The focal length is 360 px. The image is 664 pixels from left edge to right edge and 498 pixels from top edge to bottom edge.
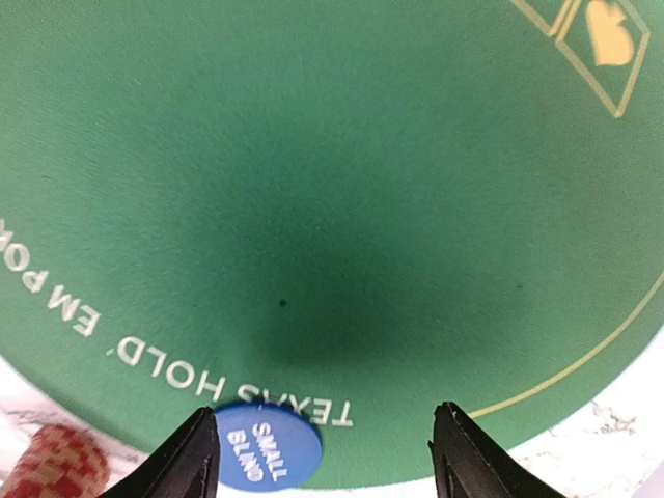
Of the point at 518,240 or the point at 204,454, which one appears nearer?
the point at 204,454

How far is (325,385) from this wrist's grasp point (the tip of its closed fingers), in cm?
2.2

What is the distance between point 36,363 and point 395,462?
150 millimetres

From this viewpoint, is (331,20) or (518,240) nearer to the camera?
(331,20)

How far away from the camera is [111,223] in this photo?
0.094 m

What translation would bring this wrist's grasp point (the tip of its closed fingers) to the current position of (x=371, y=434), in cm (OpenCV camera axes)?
(1.7, 2.0, 3.0)

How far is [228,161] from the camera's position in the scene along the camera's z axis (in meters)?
0.094

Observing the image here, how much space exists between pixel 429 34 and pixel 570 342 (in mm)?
134

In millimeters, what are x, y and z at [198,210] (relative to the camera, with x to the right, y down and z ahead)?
(-35, -10, 96)

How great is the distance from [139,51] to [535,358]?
17.9 cm

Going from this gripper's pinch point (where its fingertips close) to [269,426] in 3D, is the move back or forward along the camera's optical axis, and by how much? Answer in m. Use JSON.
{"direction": "forward", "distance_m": 0.019}

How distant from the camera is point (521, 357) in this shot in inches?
4.87

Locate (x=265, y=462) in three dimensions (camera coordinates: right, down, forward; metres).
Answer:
(-0.022, 0.081, 0.116)

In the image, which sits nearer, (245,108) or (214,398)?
(245,108)

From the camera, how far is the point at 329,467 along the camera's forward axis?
126 mm

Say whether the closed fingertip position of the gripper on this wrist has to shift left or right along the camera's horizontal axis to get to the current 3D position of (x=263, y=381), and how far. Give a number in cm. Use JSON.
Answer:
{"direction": "left", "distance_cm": 2.1}

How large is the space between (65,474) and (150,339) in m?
0.072

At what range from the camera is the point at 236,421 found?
0.111 metres

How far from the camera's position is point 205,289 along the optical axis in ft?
0.336

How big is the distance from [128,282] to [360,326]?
74 mm

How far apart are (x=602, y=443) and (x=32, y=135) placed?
0.331 m

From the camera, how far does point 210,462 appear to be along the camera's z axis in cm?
8.4

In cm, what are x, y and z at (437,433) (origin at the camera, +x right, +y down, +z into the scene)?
(3.4, 5.5, 9.2)

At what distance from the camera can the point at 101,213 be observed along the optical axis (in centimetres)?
9.3

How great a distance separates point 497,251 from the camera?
0.362ft
